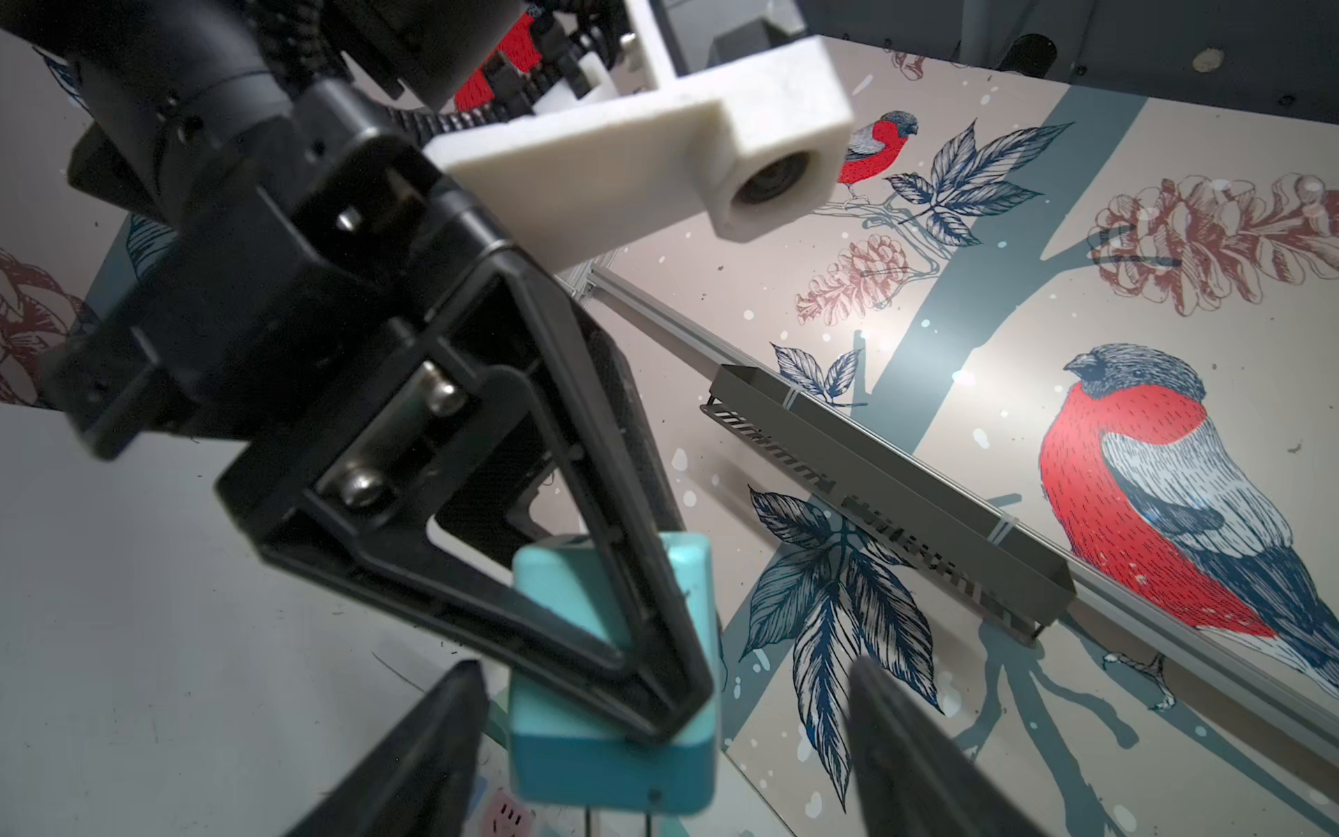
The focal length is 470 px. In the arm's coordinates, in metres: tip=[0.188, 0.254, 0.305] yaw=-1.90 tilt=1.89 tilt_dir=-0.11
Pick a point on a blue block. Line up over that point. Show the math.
Blue block: at (574, 759)
Going straight down, the gripper lands at: (662, 679)
Gap right in the image: about -0.007 m
Gap up in the image: about -0.004 m
Image right, in the arm's axes = (cos(yaw), sin(yaw)) = (cos(-1.90), sin(-1.90)) = (-0.323, -0.946)
Image up, in the arm's axes = (-sin(yaw), cos(yaw)) = (0.946, -0.323)
Move = gap right * image right + gap up * image up = -0.007 * (-0.323, -0.946) + (-0.004) * (0.946, -0.323) = (-0.002, 0.008) m
Target = tip + move = (0.188, 0.254) + (-0.002, 0.008) = (0.186, 0.262) m
Distance to move = sqrt((-0.002)^2 + 0.008^2) = 0.008 m
Lined up already (within 0.02 m)? 0.008 < 0.02, so yes
